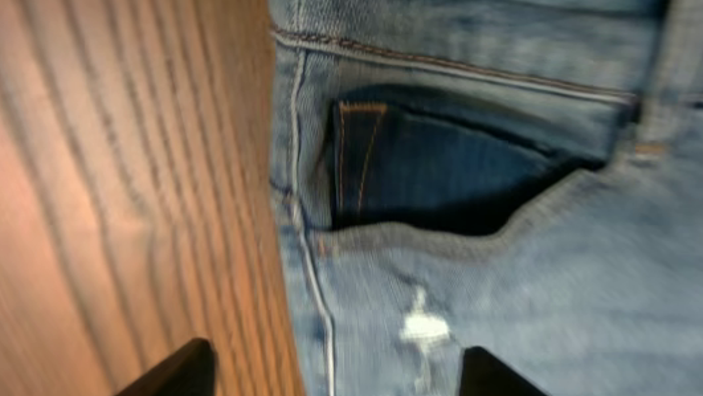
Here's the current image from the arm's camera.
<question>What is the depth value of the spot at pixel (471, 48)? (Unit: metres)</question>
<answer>0.126</answer>
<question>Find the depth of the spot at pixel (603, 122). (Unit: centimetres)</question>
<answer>13.9</answer>
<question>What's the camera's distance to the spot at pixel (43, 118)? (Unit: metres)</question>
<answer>0.134</answer>
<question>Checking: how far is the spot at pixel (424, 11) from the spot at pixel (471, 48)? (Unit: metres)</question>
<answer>0.018</answer>
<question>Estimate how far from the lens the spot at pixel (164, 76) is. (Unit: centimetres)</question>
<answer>13.1</answer>
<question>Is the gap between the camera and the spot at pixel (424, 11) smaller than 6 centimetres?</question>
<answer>no</answer>
